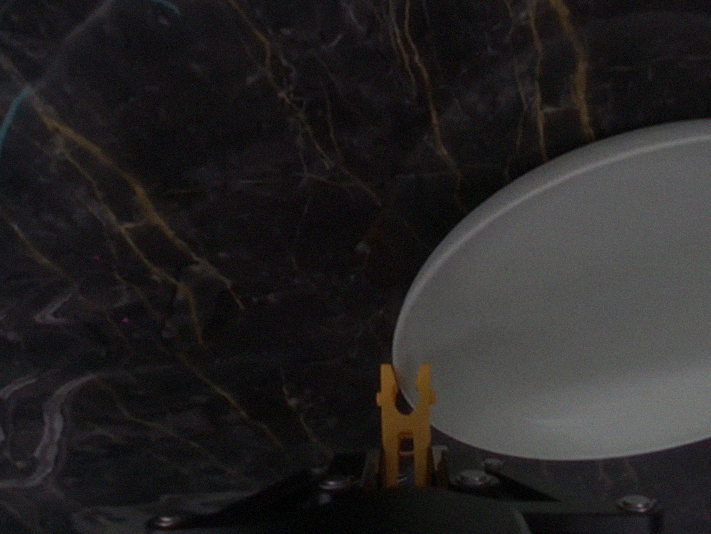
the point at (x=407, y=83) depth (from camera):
8.4 inches
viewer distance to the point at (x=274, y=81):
8.3 inches
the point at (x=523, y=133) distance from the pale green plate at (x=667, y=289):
4.2 inches
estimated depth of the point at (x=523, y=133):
9.0 inches
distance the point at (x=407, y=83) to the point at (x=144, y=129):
3.2 inches
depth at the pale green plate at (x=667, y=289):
11.2 inches
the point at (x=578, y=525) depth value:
4.6 inches
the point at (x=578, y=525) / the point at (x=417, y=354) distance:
6.6 inches
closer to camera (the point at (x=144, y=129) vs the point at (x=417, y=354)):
the point at (x=144, y=129)
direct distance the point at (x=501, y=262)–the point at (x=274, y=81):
4.3 inches
